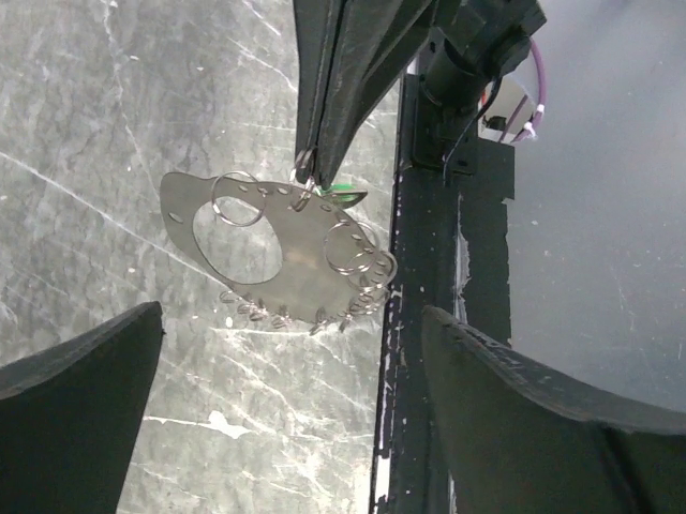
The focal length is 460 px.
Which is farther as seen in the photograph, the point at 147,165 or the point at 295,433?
the point at 147,165

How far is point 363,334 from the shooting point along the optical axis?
1.339 feet

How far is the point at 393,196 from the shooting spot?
465 millimetres

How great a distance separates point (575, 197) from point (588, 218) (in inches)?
1.04

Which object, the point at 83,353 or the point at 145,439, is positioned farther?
the point at 145,439

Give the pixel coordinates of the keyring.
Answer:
(284, 252)

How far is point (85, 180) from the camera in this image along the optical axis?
1.312 ft

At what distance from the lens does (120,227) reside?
0.393 metres

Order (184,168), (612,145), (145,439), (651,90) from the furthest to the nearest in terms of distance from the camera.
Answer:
(651,90), (612,145), (184,168), (145,439)

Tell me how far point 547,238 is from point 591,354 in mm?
119

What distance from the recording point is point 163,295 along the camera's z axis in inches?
15.02

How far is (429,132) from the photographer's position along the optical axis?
1.591 ft

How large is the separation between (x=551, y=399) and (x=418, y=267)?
362 mm

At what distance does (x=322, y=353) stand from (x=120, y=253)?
0.636 feet

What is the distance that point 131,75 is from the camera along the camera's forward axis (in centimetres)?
44.6

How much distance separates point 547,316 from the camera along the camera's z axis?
1.476ft

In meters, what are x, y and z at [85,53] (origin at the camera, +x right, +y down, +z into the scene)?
(-0.259, -0.205, 0.445)

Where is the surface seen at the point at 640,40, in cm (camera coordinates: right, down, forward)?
(38.1, -27.9, 62.0)
